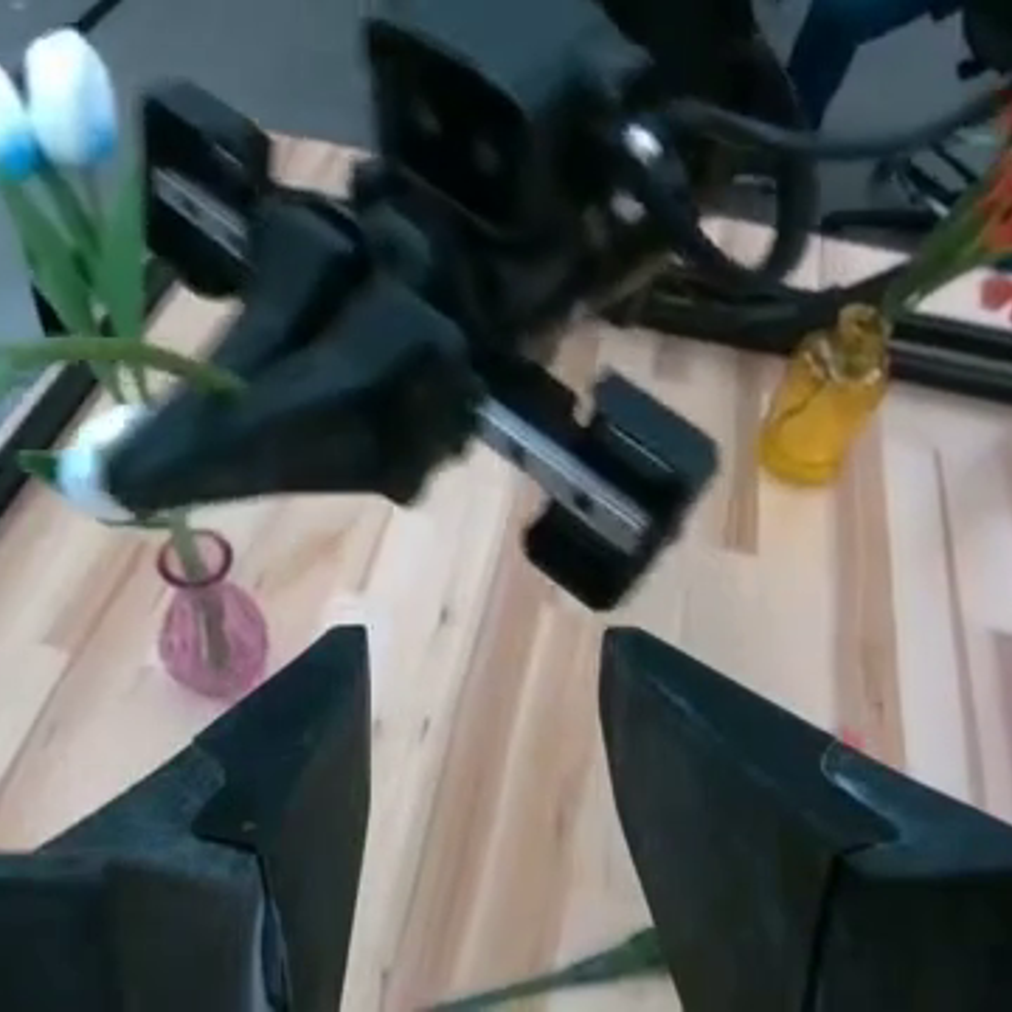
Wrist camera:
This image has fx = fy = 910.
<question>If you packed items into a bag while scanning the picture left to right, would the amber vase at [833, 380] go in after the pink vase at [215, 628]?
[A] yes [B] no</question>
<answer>[A]</answer>
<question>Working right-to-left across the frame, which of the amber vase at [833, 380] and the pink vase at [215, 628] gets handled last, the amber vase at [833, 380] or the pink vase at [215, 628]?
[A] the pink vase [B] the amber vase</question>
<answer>[A]</answer>
